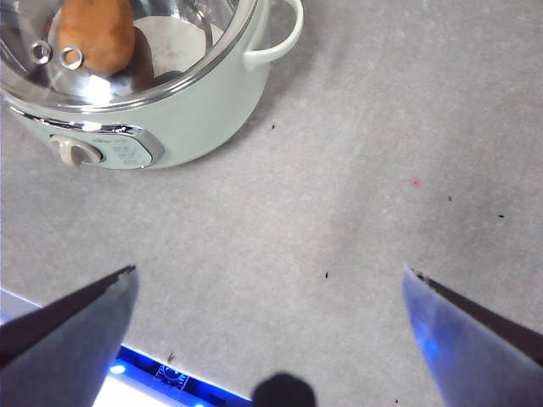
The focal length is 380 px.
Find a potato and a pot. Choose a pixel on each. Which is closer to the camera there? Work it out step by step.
Potato: pixel (97, 25), depth: about 32.4 cm
Pot: pixel (191, 84), depth: about 27.6 cm
Comparison: 27.6 < 32.4
Closer to the camera: pot
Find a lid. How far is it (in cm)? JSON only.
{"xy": [97, 72], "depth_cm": 33.6}
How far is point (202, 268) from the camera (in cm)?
37.7
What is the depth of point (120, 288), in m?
0.096
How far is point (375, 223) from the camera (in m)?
0.389
